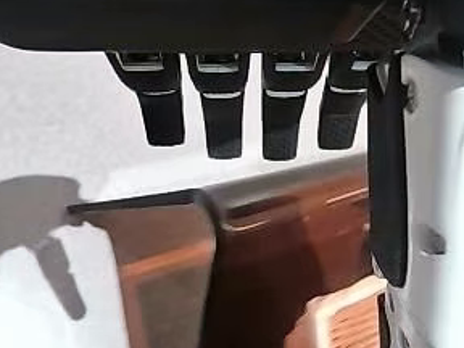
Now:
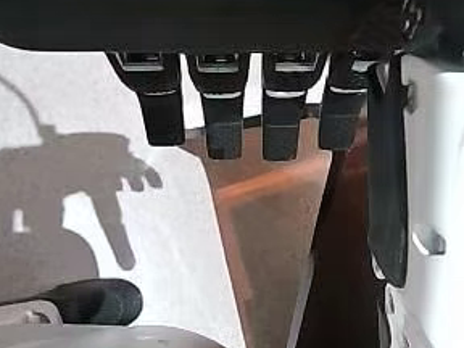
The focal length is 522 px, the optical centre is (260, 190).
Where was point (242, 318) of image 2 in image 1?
out of view
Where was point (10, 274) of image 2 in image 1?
out of view
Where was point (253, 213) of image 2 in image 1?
[162, 290]
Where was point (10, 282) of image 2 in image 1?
out of view
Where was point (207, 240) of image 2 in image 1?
[106, 321]
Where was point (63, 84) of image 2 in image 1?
out of view
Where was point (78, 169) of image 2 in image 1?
out of view
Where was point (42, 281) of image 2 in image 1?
out of view
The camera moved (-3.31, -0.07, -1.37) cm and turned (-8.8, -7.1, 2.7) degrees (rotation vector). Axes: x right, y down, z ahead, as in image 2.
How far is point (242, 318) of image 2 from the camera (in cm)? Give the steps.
In image 1: out of view, so can't triangulate
Depth by eye ≈ 79.8 cm
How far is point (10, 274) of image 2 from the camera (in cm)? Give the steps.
In image 1: out of view, so can't triangulate
Depth by eye ≈ 67.8 cm
